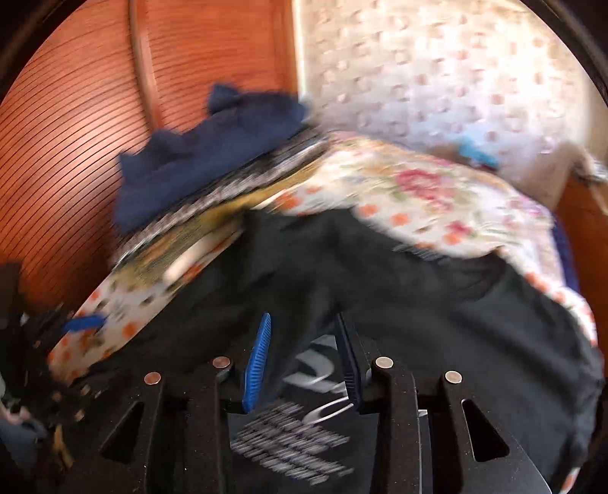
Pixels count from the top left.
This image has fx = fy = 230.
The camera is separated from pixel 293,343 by 0.199 metres.
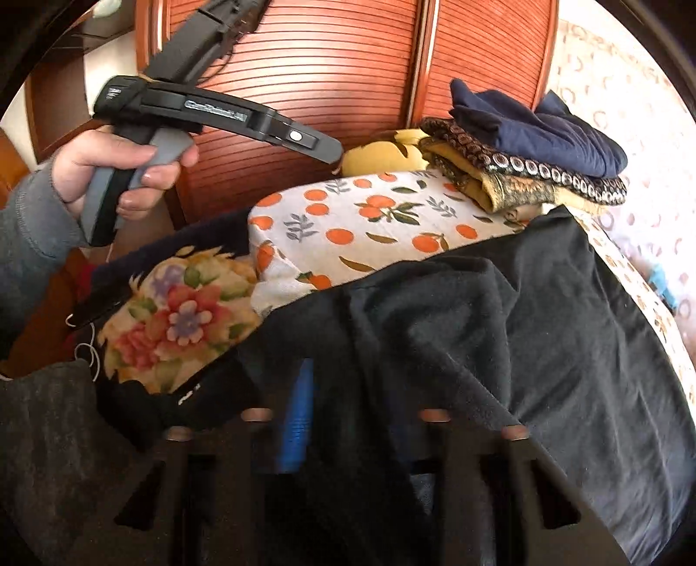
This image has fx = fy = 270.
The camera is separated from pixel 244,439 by 0.061 metres.
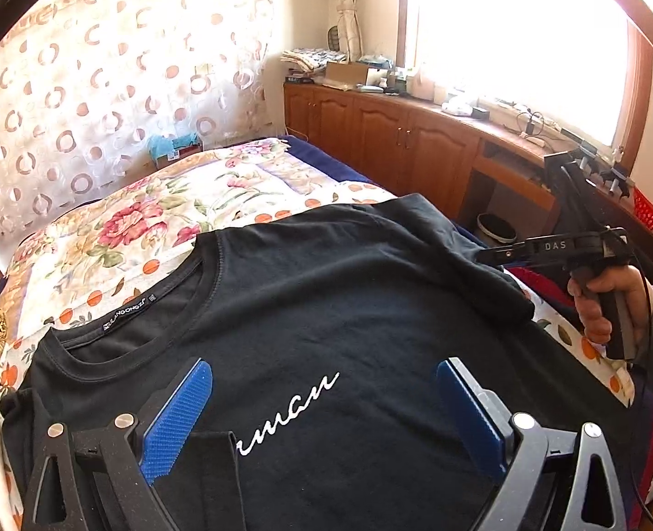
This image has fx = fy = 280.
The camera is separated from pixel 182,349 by 0.183 metres.
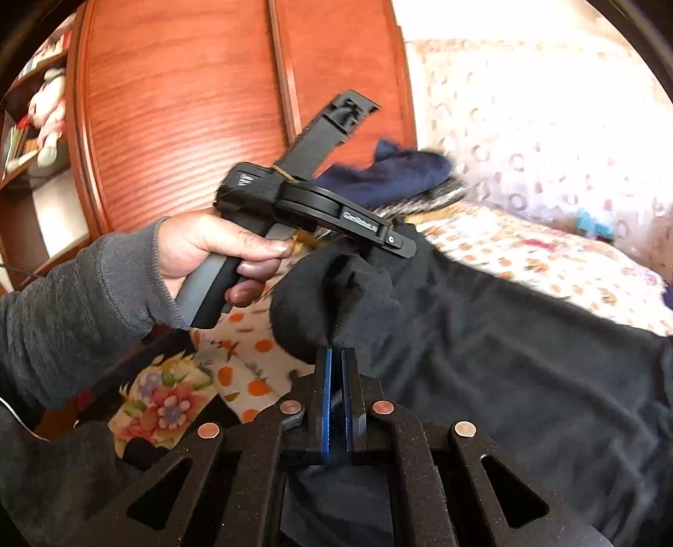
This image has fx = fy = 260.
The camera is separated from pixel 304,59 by 0.743 metres.
